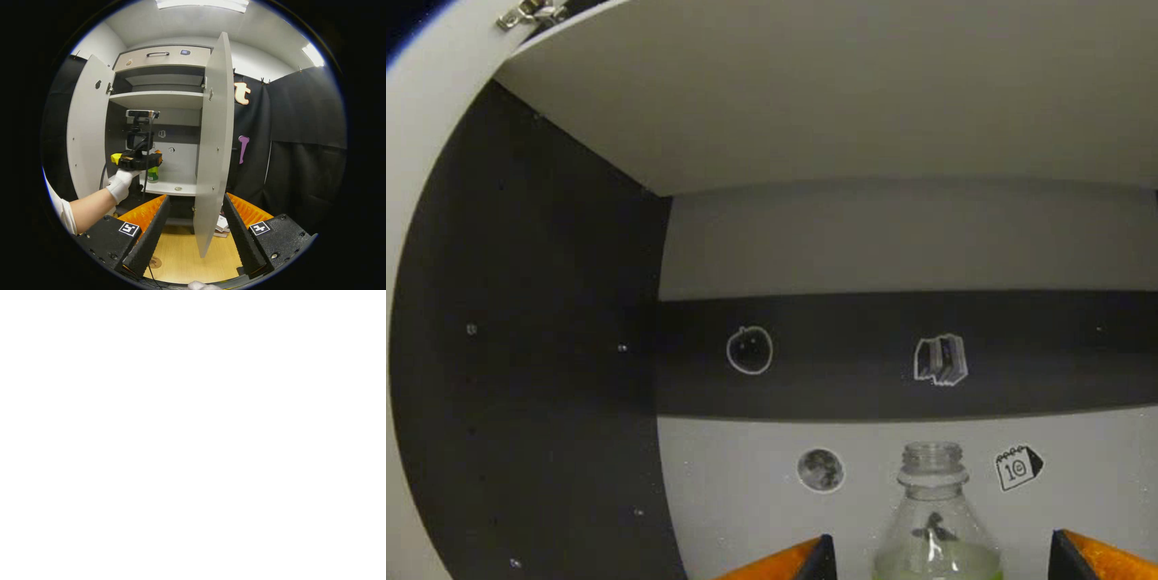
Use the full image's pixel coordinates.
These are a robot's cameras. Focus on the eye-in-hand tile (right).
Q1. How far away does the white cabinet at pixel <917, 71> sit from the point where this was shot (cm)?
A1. 21.9

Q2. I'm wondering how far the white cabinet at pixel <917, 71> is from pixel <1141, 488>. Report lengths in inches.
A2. 15.9

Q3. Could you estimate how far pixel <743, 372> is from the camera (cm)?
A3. 35.2

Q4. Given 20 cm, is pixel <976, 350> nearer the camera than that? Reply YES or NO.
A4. NO

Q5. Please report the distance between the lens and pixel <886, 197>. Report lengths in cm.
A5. 35.5

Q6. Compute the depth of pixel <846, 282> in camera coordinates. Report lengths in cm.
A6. 34.5

